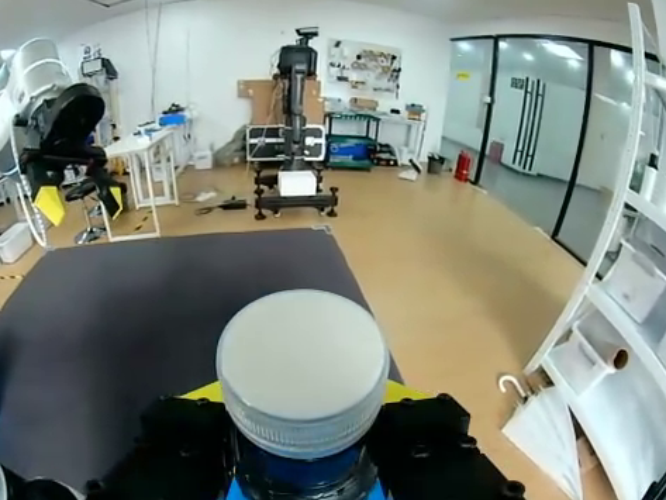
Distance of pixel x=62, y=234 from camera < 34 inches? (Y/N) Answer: N.
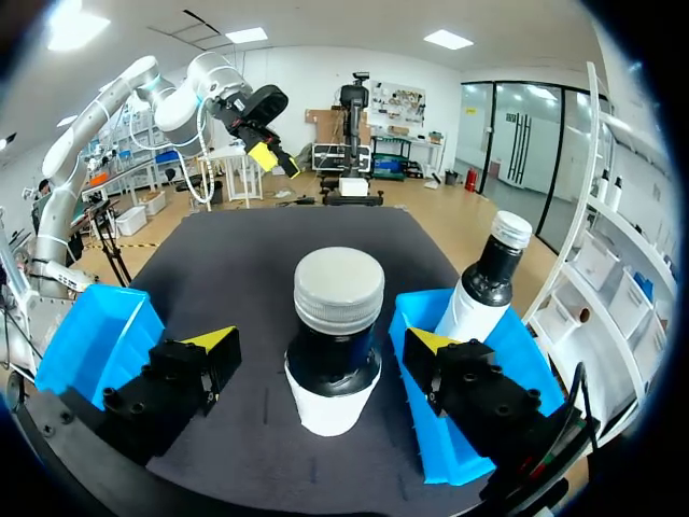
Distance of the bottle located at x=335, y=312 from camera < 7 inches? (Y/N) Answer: Y.
